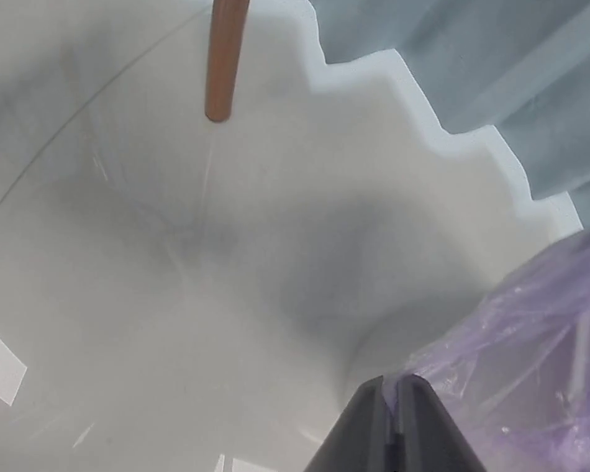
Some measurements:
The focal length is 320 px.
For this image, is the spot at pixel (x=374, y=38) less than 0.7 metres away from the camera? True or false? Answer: True
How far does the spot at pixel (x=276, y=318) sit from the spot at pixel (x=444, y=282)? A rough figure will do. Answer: ~21 centimetres
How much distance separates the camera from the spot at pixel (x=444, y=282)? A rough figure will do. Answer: ~36 centimetres
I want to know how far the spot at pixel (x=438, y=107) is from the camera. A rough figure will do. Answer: ~41 centimetres
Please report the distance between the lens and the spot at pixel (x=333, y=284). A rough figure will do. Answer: ~33 centimetres
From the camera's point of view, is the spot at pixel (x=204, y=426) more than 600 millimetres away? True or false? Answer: False
